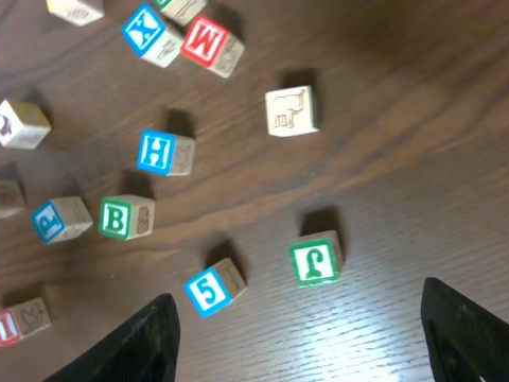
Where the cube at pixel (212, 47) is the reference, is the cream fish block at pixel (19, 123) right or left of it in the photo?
left

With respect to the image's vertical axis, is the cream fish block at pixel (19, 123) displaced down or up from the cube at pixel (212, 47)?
down

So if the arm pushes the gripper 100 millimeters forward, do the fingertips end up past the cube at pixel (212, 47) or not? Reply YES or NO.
NO

